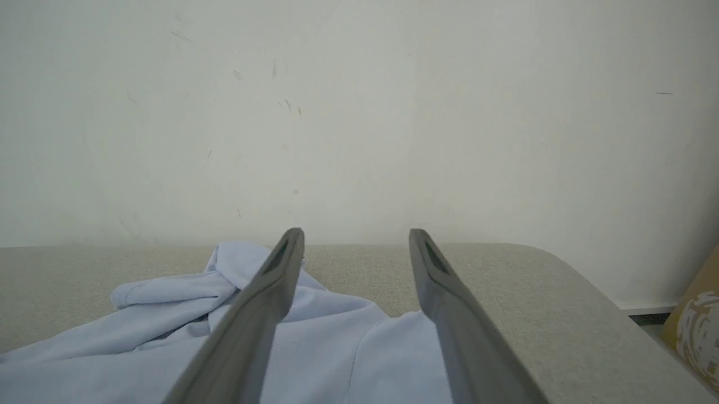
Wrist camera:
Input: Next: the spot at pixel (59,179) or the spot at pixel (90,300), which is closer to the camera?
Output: the spot at pixel (90,300)
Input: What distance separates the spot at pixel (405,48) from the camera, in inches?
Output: 17.3 in
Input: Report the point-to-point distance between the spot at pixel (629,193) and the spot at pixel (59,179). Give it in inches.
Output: 46.0 in
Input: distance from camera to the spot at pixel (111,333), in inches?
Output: 10.0 in
